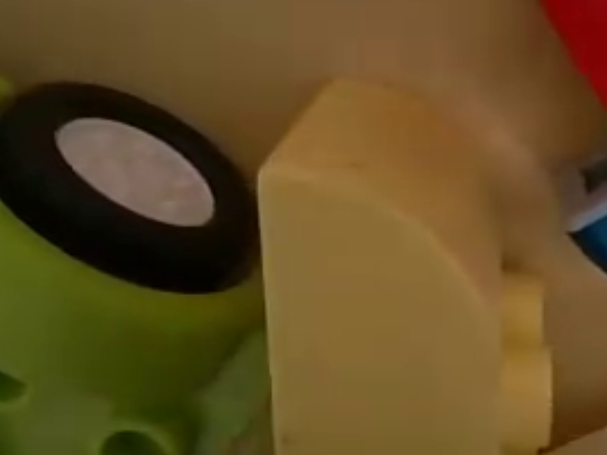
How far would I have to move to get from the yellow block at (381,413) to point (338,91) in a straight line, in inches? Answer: 1.4 inches.
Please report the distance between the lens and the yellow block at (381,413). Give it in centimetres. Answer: 7.4 centimetres.
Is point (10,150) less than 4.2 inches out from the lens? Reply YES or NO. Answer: YES.
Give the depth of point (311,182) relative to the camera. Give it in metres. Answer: 0.069 metres.
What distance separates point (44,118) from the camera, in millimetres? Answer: 85 millimetres.
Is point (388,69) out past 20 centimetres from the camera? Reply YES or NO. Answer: NO.
